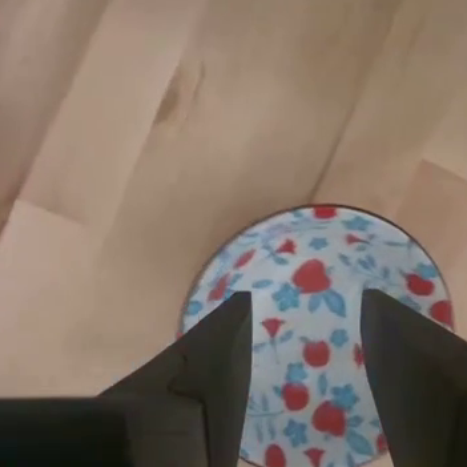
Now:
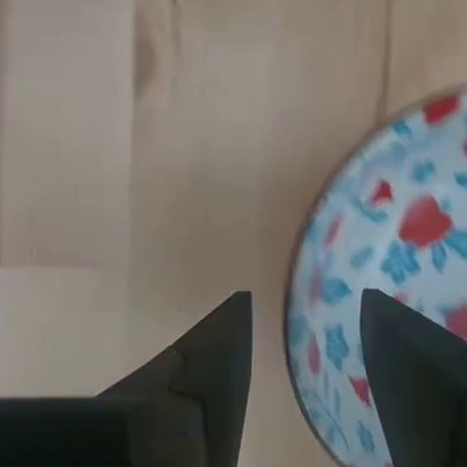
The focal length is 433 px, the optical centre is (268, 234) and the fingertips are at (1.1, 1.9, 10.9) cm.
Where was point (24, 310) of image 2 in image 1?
[24, 235]
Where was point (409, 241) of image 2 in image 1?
[297, 286]
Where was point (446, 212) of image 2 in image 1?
[328, 275]
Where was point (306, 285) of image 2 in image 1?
[209, 286]
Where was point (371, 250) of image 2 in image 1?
[270, 282]
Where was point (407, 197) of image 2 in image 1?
[305, 256]
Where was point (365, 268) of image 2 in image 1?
[261, 292]
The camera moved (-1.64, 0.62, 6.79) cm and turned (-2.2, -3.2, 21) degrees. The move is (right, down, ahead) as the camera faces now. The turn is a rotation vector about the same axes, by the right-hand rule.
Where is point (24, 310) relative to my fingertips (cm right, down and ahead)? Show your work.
In image 1: (24, 235)
Lens distortion: small
Corrected for the turn = (24, 235) rotated by (2.2, 3.2, -21) degrees = (68, 299)
Shift in x = 68 - 24 = 44 px
Pixels from centre = 68 - 268 = -200 px
Depth = (focal length · move right - pixels from centre · move ahead) / shift = (433 · (-1.64) - (-200) · 6.79) / 44 = (-710.12 - (-1358)) / 44 = 647.88 / 44 = 14.7 cm
Right of the camera = (x - centre x) · depth / focal length = (24 - 268) · 14.7 / 433 = -8.3 cm
Down from the camera = (y - centre y) · depth / focal length = (310 - 234) · 14.7 / 433 = 2.6 cm
From the fingertips = (right, down, depth) - fingertips = (-8.3, 2.6, 14.7) - (1.1, 1.9, 10.9) = (-9.4, 0.7, 3.8) cm
Would the fingertips close on that exact spot? no
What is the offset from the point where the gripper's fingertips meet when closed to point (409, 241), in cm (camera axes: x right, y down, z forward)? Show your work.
In image 1: (297, 286)
Lens distortion: small
Corrected for the turn = (297, 286) rotated by (2.2, 3.2, -21) degrees = (335, 252)
Shift in x = 335 - 409 = -74 px
Pixels from centre = 335 - 268 = 67 px
Depth = (focal length · move right - pixels from centre · move ahead) / shift = (433 · (-1.64) - 67 · 6.79) / (-74) = (-710.12 - 454.93) / (-74) = -1165.05 / (-74) = 15.7 cm
Right of the camera = (x - centre x) · depth / focal length = (409 - 268) · 15.7 / 433 = 5.1 cm
Down from the camera = (y - centre y) · depth / focal length = (241 - 234) · 15.7 / 433 = 0.3 cm
From the fingertips = (right, down, depth) - fingertips = (5.1, 0.3, 15.7) - (1.1, 1.9, 10.9) = (4.0, -1.6, 4.8) cm
Would the fingertips close on that exact spot? no
